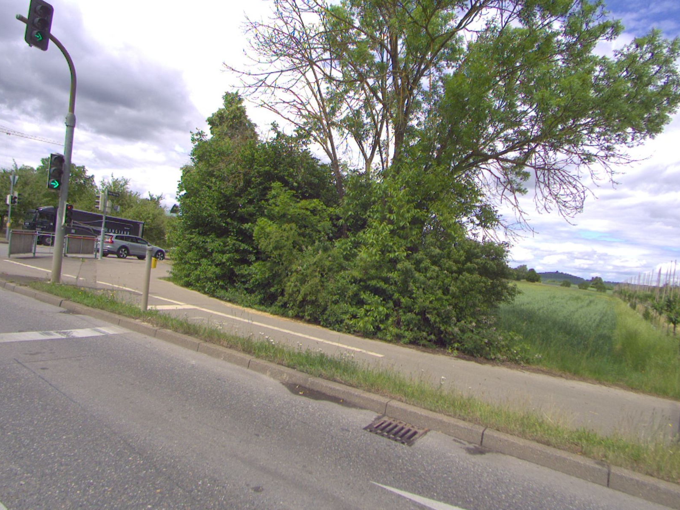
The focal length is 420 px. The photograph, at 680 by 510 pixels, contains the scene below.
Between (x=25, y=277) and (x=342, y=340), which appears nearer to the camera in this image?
(x=342, y=340)

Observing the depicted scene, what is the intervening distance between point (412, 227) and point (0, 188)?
43.4 metres

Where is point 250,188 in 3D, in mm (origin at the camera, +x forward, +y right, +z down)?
(14643, -3097, -2203)

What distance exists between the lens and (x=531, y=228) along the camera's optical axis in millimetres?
10202

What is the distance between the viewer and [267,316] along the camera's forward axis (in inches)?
452

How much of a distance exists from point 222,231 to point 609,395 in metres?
12.7

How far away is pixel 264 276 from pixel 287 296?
1.61 m

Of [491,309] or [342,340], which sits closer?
[342,340]

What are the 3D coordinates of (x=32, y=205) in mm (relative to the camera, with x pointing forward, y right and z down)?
(44330, -32447, -5016)

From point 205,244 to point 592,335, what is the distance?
16373 millimetres

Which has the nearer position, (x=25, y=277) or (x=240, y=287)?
(x=25, y=277)

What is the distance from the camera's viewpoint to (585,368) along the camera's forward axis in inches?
389

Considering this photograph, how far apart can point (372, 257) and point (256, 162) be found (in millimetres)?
5610

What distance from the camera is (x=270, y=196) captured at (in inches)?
529

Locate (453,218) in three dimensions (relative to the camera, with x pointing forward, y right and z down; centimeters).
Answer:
(1085, 292, -91)

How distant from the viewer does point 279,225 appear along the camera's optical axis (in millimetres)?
12370

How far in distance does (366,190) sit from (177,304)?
6801mm

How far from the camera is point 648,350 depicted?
1242 centimetres

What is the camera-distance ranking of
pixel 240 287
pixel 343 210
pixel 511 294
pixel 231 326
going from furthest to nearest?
pixel 240 287 > pixel 343 210 > pixel 511 294 > pixel 231 326

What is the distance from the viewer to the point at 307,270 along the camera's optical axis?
11.5 metres

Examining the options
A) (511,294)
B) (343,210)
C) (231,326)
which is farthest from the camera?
(343,210)

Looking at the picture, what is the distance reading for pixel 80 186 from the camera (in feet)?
198

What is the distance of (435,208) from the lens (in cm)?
1110
